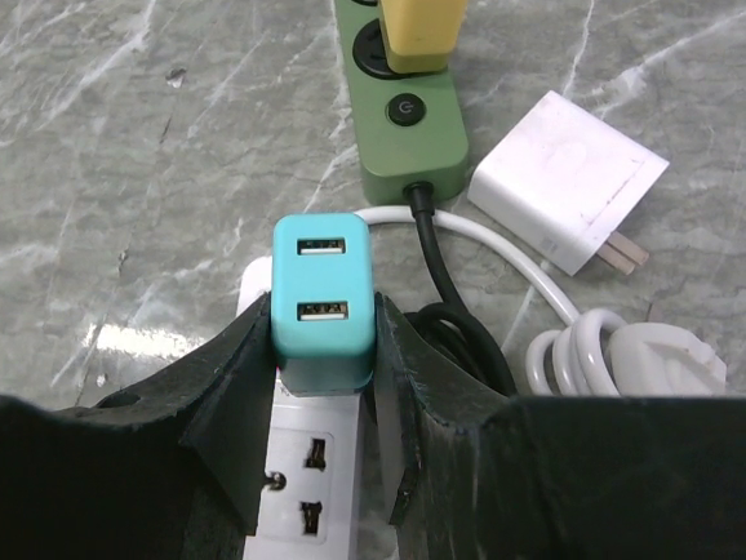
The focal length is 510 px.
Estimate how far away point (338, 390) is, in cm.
15.5
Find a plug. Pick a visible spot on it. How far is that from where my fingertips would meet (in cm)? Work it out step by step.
Where the fingertips would meet: at (324, 310), depth ≈ 14.9 cm
Plug: at (323, 321), depth ≈ 12.8 cm
Ahead = object depth - fingertip depth = 12.8 - 14.9 = -2.1 cm
Right of the fingertips ≈ 0.0 cm
Down from the fingertips ≈ 0.0 cm
Straight-line distance = √(ahead² + right² + down²) = √((-2.1)² + 0.0² + 0.0²) = 2.1 cm
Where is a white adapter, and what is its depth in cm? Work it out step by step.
Pixel: (563, 178)
Edge pixels: (538, 251), (613, 129)
Apparent size = √((613 - 538)² + (251 - 129)²) = 143 px
True size ≈ 5.7 cm
Distance = focal length × true size / apparent size = 510 × 5.7 / 143 = 20.3 cm
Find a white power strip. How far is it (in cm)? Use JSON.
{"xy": [309, 518], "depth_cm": 16.4}
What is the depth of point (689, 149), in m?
0.229
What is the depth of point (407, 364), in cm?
9.4
